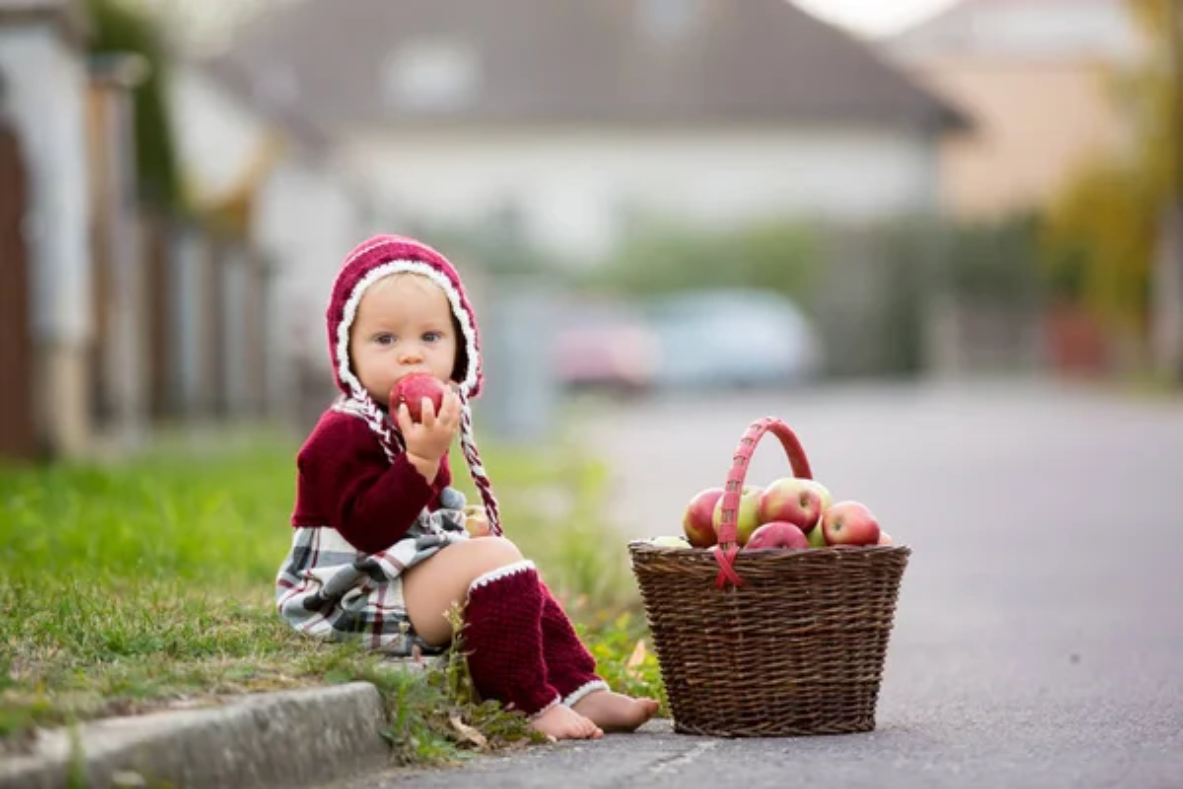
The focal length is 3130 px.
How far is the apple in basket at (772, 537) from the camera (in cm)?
707.0
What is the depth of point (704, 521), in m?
7.299
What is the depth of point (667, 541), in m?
7.325
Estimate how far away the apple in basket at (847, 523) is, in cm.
714.8
